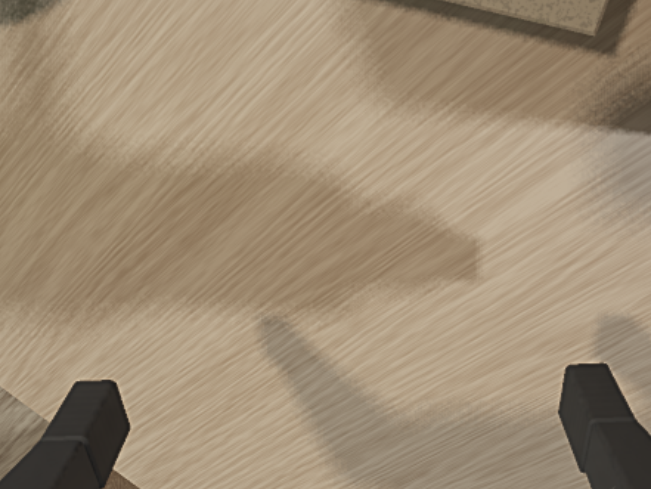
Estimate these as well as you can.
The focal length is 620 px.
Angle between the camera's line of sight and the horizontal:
59 degrees
